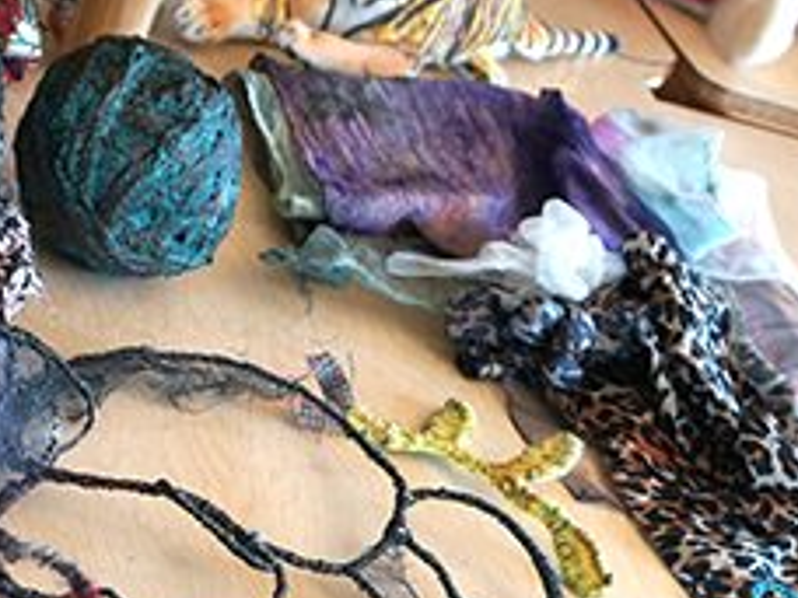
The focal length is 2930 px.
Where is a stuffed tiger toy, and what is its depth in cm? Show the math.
Location: (390, 8)
Edges: (176, 1), (617, 40)
Size in the image = sqrt((617 - 176)**2 + (40 - 1)**2) = 443 px
Physical size ~ 22.8 cm
Distance = focal length * physical size / size in the image = 2930 * 22.8 / 443 = 150.8 cm
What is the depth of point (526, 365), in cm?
133.3
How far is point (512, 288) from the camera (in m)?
1.347
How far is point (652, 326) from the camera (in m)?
1.330
